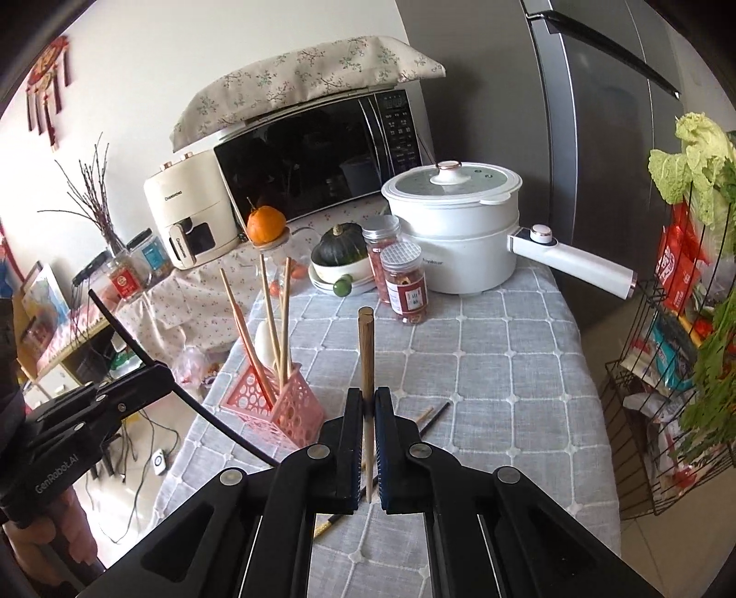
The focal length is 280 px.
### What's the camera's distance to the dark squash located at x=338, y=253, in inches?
approximately 19.5 inches

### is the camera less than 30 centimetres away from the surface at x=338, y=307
no

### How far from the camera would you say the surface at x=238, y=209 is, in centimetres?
approximately 55.0 centimetres

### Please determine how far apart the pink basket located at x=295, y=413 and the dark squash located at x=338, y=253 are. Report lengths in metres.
approximately 0.302 metres

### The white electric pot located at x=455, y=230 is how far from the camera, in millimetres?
approximately 366 millimetres

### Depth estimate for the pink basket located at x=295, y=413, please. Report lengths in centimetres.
approximately 29.8 centimetres

